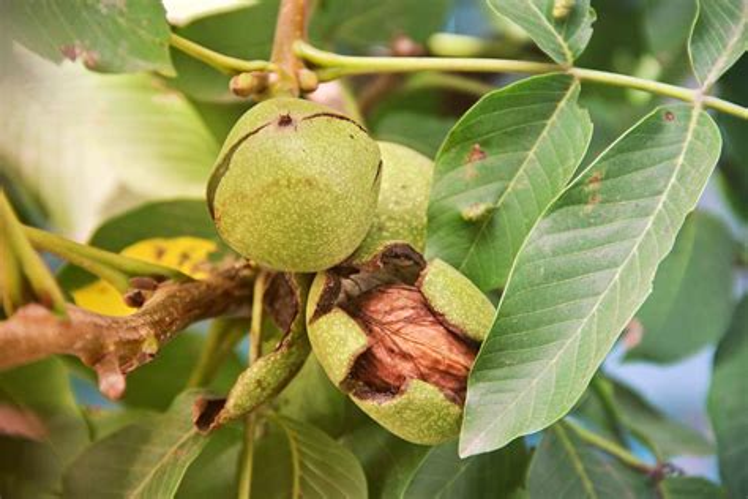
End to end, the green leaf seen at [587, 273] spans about 4 inches.
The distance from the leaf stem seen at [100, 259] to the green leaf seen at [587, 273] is 5 inches.
